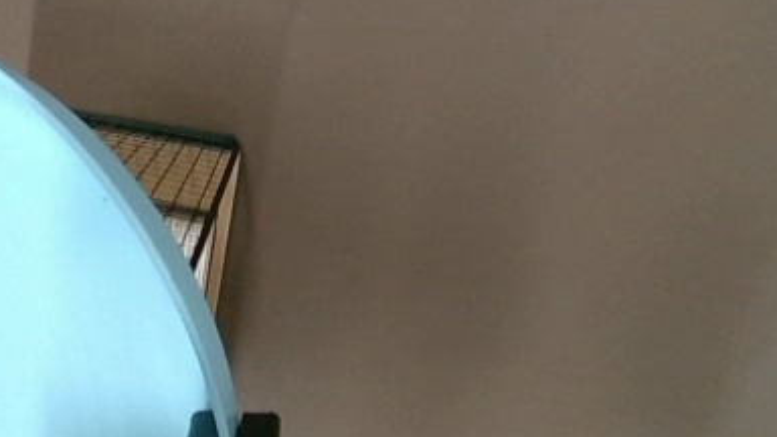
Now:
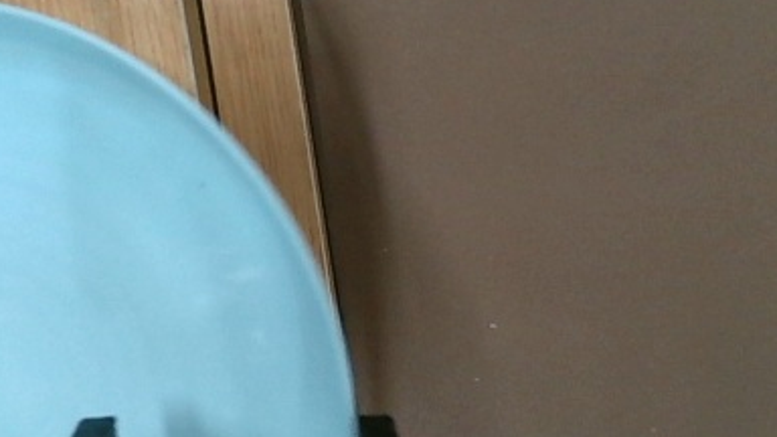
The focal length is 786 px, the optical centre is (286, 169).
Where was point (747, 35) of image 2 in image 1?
[457, 268]
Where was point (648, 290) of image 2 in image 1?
[369, 373]
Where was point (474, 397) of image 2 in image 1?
[264, 401]
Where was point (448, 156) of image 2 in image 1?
[289, 282]
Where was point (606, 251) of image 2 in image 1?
[354, 350]
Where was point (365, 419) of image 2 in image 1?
on the gripper
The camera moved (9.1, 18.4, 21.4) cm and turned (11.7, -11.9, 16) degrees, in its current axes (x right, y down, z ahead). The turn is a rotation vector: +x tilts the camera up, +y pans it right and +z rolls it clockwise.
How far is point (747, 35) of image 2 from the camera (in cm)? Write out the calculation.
Same point in image 1: (457, 268)
Lens distortion: small
Without the rotation = (457, 268) rotated by (-11.7, 11.9, -16) degrees = (697, 367)
Parallax in y = 367 - 35 = 332 px
Pixels from centre = 367 - 169 = 198 px
Depth = (focal length * move down - pixels from centre * move ahead) / parallax = (786 * 18.4 - 198 * 21.4) / 332 = (14462.4 - 4237.2) / 332 = 10225.2 / 332 = 30.8 cm
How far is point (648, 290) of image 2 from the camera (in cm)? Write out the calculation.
Same point in image 1: (369, 373)
Lens distortion: small
Without the rotation = (369, 373) rotated by (-11.7, 11.9, -16) degrees = (638, 511)
Parallax in y = 511 - 290 = 221 px
Pixels from centre = 511 - 169 = 342 px
Depth = (focal length * move down - pixels from centre * move ahead) / parallax = (786 * 18.4 - 342 * 21.4) / 221 = (14462.4 - 7318.8) / 221 = 7143.6 / 221 = 32.3 cm
